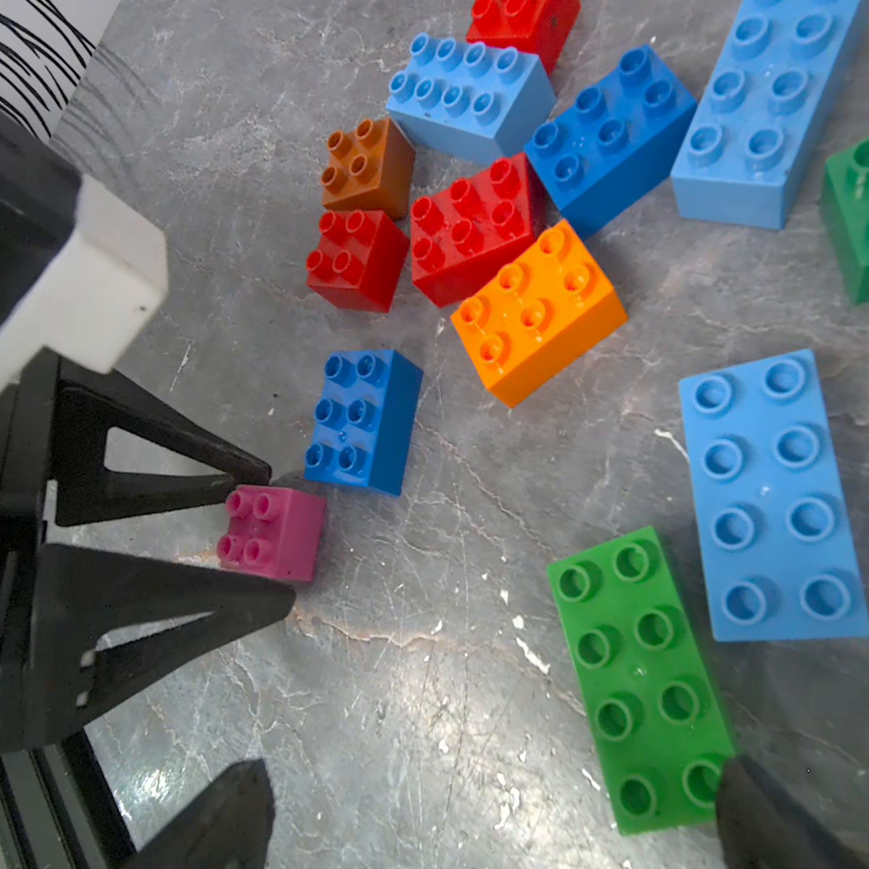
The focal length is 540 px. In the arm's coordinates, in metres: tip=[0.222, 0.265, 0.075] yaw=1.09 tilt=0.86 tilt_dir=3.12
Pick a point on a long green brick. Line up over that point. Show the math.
Long green brick: at (640, 681)
Where the gripper would land: (580, 747)
Offset right in the picture ~ 0.016 m
Offset up in the picture ~ 0.015 m
Picture right, in the arm's axes = (cos(yaw), sin(yaw)) = (cos(1.09), sin(1.09)) = (0.462, 0.887)
Picture up, in the arm's axes = (-sin(yaw), cos(yaw)) = (-0.887, 0.462)
Move = offset right * picture right + offset up * picture up = 0.016 * (0.462, 0.887) + 0.015 * (-0.887, 0.462) = (-0.006, 0.021) m
New position = tip + move = (0.222, 0.265) + (-0.006, 0.021) = (0.216, 0.286) m
Distance to move = sqrt((-0.006)**2 + 0.021**2) = 0.022 m
Lined up to begin with (within 0.02 m)? 0.022 >= 0.02, so no
